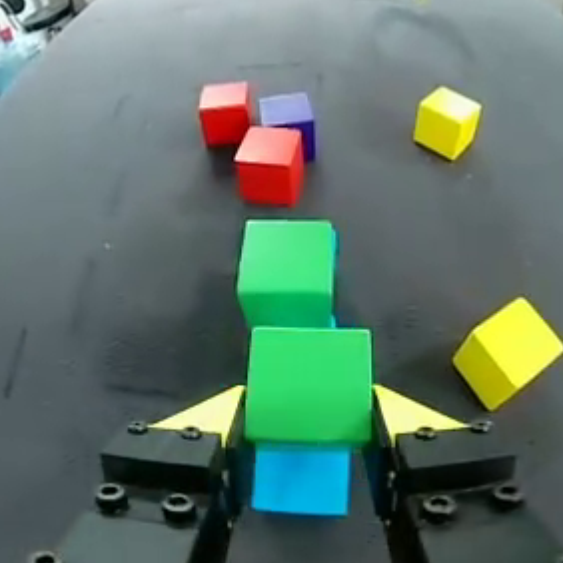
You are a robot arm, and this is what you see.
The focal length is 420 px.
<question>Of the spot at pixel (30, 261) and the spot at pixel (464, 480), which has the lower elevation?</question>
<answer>The spot at pixel (30, 261) is lower.</answer>
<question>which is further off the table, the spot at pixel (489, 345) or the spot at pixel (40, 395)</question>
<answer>The spot at pixel (489, 345) is higher.</answer>
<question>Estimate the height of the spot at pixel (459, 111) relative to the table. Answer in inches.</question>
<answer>It's 1.2 inches up.</answer>
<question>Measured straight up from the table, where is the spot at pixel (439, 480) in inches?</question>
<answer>Its height is 3.5 inches.</answer>
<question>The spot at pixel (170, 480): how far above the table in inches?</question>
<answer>It's 3.6 inches up.</answer>
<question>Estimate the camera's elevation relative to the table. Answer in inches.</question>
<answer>The camera is at 6.7 inches.</answer>
